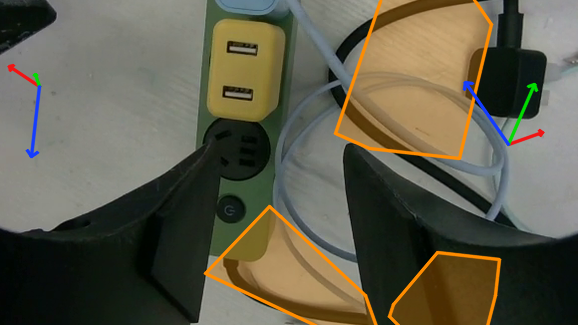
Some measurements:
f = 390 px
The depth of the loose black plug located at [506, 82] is 0.19 m.
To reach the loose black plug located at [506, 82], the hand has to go right.
